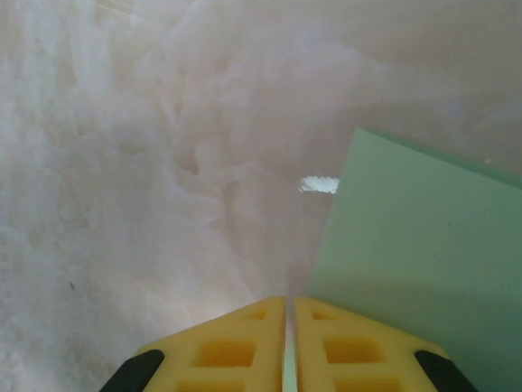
### Would you say the green sheet at (452, 266) is left or right of the gripper?
I'd say right.

### I'd like to know the vertical offset, gripper frame, from my fingers' line to the green sheet at (452, 266).
Approximately 26 mm up.

